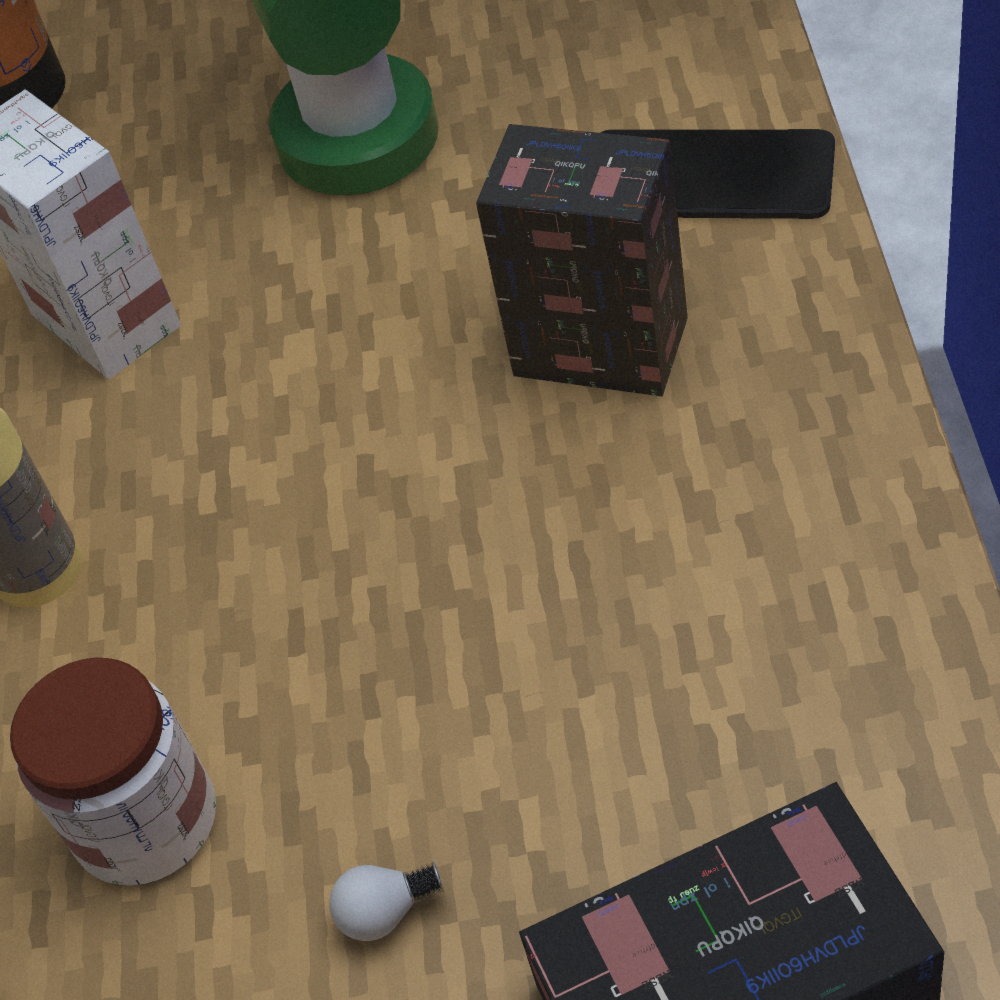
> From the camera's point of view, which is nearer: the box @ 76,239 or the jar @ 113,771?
the jar
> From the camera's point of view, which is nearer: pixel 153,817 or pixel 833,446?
pixel 153,817
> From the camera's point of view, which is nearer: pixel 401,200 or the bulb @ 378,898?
the bulb @ 378,898
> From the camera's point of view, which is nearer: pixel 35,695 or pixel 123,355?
pixel 35,695
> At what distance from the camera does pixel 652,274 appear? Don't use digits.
one thousand eighty-six millimetres
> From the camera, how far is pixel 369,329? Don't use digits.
one thousand two hundred thirty millimetres
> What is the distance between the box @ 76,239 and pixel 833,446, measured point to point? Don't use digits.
four hundred sixty-nine millimetres
